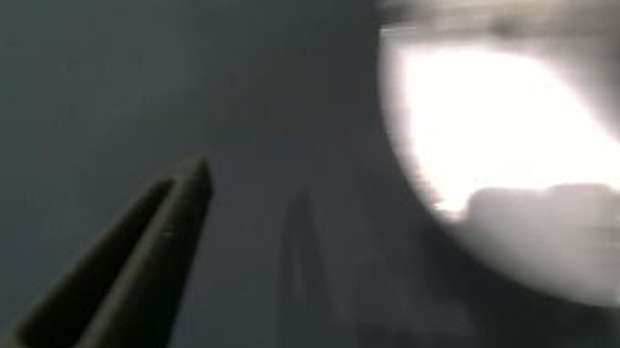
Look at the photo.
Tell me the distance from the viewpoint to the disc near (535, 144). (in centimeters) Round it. approx. 16 cm
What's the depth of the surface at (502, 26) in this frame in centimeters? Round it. approx. 17 cm
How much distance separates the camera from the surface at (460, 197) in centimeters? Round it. approx. 17 cm
